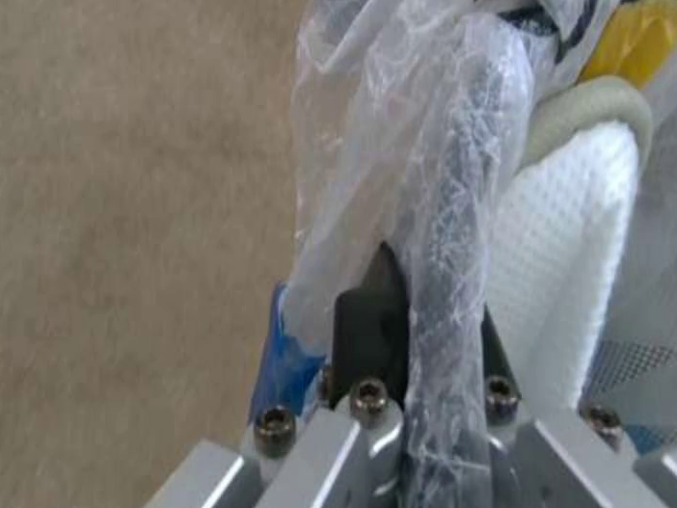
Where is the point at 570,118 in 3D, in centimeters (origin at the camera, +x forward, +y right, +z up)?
(12.2, 6.1, 2.7)

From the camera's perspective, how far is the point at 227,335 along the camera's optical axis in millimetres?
458

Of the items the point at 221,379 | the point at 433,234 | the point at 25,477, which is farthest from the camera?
the point at 221,379

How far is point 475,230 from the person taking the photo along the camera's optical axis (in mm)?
90

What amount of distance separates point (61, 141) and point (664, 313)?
20.66 inches

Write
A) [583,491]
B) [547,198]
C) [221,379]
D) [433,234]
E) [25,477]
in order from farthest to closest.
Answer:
1. [221,379]
2. [25,477]
3. [547,198]
4. [433,234]
5. [583,491]

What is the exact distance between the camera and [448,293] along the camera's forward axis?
0.294ft

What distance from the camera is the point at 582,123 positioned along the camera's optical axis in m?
0.124

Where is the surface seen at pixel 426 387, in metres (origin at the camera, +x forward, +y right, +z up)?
(0.089, 0.017, -0.019)

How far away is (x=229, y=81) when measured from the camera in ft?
1.921

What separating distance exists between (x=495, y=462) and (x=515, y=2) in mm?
72

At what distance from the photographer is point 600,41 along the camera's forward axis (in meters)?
0.124

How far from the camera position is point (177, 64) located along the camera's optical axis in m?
0.573

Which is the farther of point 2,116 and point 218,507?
point 2,116

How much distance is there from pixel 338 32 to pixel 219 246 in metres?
0.372

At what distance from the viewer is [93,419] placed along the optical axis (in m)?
0.397

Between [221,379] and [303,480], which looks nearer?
[303,480]

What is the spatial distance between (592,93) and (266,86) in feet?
1.696

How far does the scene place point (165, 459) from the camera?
0.400 m

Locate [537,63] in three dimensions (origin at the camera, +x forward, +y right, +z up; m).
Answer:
(0.101, 0.043, 0.031)

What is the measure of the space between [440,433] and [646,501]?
3.3cm

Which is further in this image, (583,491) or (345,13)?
(345,13)

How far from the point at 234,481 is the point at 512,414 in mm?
54
